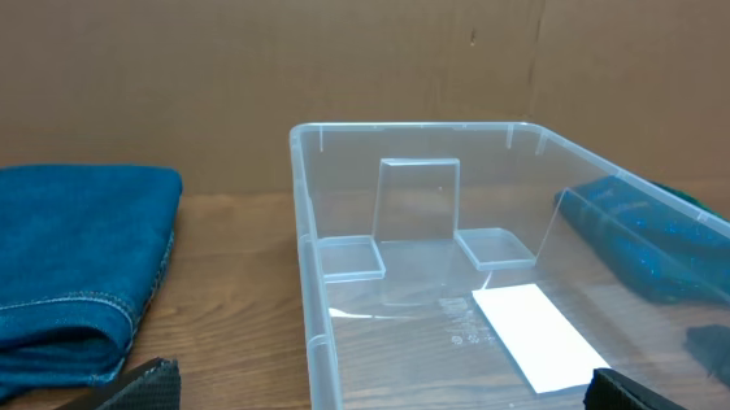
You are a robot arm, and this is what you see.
Query: Would a line sliding down from the top of the photo reach the denim seen at (69, 225) before the white label seen at (556, 358)?
Result: yes
Query: If the image's left-right axis were reversed, which side of the denim seen at (69, 225) would the white label seen at (556, 358) be on: right or left?
Result: left
Query: If the white label seen at (556, 358) slid into the denim seen at (69, 225), which way would the denim seen at (69, 225) get knocked from the camera's view, right or left?
Result: left
